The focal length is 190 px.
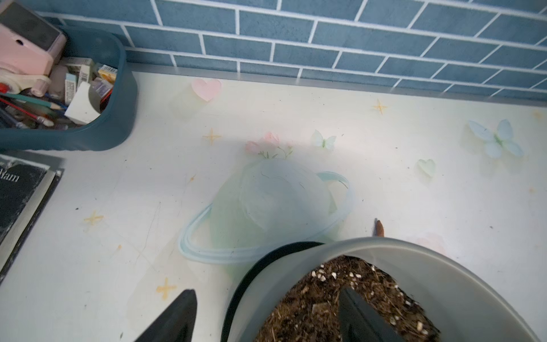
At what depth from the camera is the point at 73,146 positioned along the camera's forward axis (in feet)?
0.88

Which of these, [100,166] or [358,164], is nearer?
[100,166]

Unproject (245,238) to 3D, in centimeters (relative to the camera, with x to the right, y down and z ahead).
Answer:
(-3.2, 7.5, 27.6)

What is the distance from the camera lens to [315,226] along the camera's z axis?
293 mm

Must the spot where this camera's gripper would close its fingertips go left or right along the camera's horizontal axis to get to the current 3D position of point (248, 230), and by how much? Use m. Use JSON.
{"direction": "left", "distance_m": 0.028}

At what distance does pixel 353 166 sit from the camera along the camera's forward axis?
1.099 feet

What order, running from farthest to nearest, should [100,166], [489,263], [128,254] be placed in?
[489,263], [100,166], [128,254]

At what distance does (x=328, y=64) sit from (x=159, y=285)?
1.447 feet

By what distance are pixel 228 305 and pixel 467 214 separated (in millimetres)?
422

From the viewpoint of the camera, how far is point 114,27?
309 millimetres

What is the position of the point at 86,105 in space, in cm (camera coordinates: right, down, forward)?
(-23.2, -9.4, 24.5)

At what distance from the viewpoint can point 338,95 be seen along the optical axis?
1.257 feet

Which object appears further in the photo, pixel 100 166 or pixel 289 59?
pixel 289 59

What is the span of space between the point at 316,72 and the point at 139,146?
346 mm

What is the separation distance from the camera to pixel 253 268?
0.870ft

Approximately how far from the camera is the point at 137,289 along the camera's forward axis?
0.24 m

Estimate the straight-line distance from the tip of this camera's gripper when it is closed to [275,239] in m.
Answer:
0.19

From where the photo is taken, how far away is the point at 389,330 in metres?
0.07

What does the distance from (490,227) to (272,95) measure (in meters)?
0.44

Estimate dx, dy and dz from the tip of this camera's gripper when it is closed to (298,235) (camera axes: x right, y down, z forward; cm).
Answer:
(4.6, 2.4, 19.1)

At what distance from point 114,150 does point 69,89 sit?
9.2cm

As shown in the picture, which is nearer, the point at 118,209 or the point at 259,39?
the point at 118,209

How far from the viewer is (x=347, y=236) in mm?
294

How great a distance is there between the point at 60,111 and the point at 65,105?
1.5cm

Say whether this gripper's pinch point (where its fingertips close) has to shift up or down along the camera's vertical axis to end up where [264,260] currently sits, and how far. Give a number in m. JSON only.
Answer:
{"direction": "down", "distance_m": 0.051}

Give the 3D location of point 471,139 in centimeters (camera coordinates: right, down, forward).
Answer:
(42.0, -8.5, 39.3)

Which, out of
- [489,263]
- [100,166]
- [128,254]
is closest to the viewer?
[128,254]
